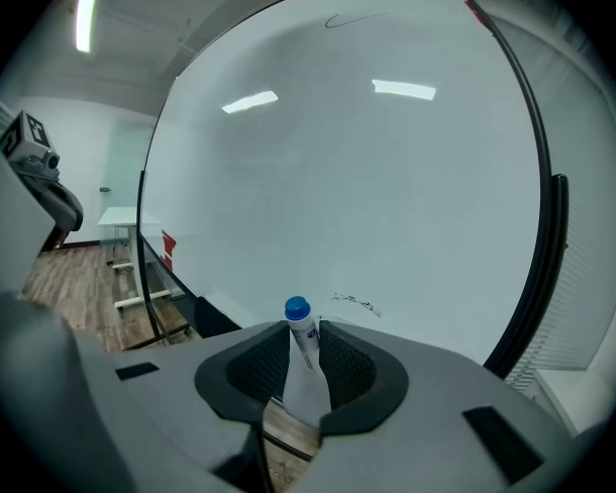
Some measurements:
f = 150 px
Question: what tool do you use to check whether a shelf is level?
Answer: a spirit level

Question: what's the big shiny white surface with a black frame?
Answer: a whiteboard

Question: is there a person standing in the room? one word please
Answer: no

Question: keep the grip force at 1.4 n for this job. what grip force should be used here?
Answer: the grip force should be 1.4 n.

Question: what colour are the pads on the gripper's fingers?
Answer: black

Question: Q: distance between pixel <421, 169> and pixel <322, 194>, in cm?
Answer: Approx. 8.8 centimeters

